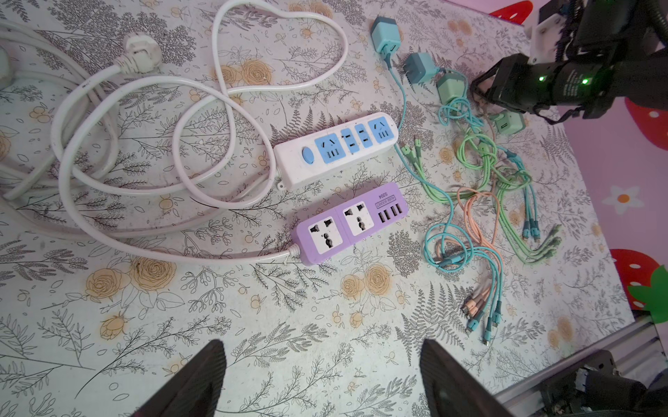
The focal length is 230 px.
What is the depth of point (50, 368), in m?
0.199
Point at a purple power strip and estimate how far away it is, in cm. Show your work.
Location: (350, 223)
Opposite edges: (340, 204), (358, 241)
Size in the image = √((358 - 340)² + (241 - 204)²) = 41 px
Actual size ≈ 4.8 cm
Depth = focal length · actual size / size in the image = 230 · 4.8 / 41 = 26.9 cm
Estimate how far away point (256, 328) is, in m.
0.258
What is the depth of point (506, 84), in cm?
38.4
